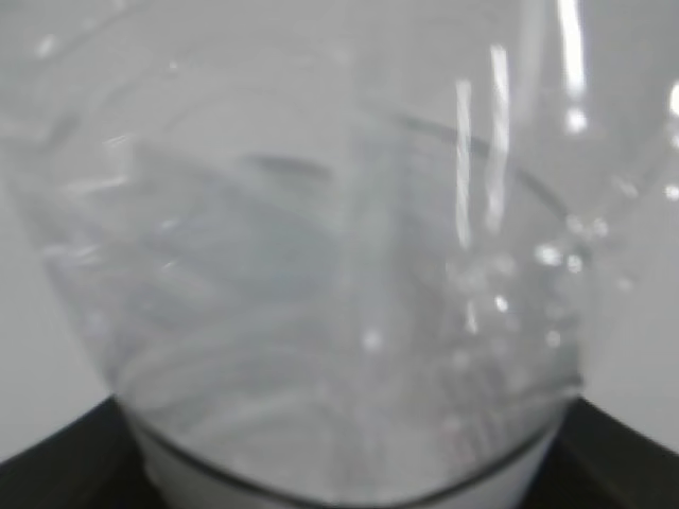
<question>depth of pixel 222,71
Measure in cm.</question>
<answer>31.8</answer>
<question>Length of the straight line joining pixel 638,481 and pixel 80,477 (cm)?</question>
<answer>6.7</answer>
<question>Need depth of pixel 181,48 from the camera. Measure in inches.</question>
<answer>12.5</answer>
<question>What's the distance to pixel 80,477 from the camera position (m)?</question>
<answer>0.064</answer>
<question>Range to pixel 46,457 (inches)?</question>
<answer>2.7</answer>
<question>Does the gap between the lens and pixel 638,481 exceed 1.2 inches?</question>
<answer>yes</answer>
